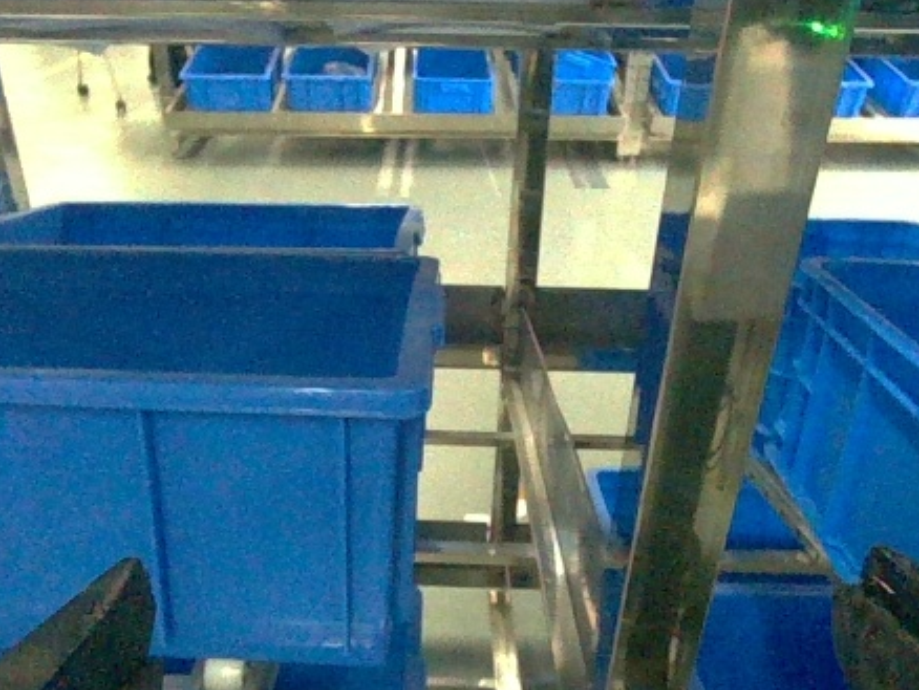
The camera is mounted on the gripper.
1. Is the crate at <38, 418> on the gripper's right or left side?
Left.
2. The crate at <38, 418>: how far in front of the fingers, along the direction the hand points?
27.7 centimeters.
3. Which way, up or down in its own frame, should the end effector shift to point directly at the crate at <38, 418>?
Down.
